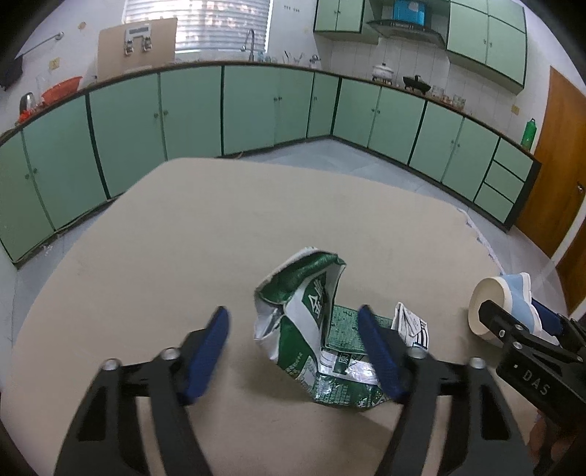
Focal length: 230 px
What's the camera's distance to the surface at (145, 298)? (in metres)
0.140 m.
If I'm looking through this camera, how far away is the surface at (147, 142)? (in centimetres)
101.3 cm.
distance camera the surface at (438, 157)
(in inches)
61.6 in.
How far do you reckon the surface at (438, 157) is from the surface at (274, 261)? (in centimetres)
206.9 cm.
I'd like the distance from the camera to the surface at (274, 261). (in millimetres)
181 mm.
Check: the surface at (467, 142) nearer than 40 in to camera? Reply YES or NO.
NO.
